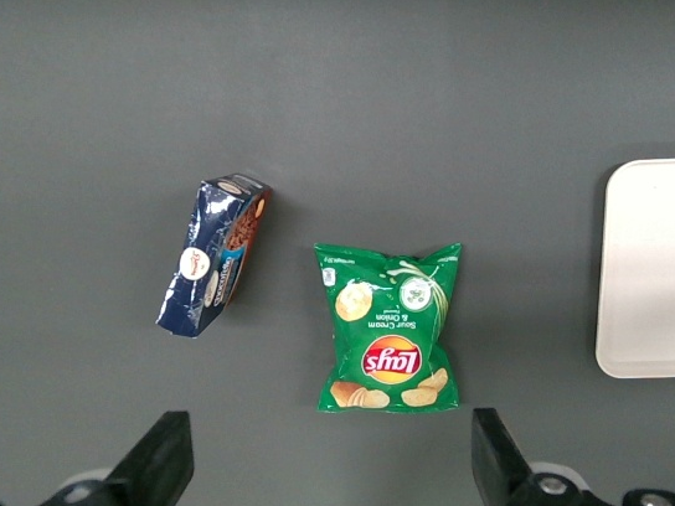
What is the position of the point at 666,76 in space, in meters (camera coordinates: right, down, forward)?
(0.355, -0.191, 0.498)

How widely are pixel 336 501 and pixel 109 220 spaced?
0.453 m

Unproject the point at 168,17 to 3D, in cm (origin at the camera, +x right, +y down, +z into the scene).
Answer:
(-17.8, -24.8, 51.8)

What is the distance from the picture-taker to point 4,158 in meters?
0.558

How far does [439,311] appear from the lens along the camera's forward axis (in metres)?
0.516

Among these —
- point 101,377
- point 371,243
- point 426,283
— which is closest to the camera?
point 426,283

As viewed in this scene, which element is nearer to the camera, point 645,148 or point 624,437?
point 645,148

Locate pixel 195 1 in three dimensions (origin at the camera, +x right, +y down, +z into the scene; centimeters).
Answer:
(-14.8, -26.4, 51.4)

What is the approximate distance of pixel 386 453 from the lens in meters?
0.612

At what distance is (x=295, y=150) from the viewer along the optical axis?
0.539 m

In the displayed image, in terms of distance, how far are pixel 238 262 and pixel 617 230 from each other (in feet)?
1.391

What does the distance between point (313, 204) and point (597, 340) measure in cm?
37.5

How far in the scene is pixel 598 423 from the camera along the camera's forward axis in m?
0.586

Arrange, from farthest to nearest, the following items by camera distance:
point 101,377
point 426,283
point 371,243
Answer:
point 101,377 → point 371,243 → point 426,283

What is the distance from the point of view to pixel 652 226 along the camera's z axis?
1.722 feet

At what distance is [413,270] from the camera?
51.6 cm

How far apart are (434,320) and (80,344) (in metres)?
0.430

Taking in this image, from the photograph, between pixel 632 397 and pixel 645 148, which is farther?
pixel 632 397

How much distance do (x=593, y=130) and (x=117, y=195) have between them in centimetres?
53.7

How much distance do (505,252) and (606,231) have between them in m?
0.115

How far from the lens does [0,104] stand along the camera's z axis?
54.7 centimetres

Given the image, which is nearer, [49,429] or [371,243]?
[371,243]

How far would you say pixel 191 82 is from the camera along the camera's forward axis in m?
0.530
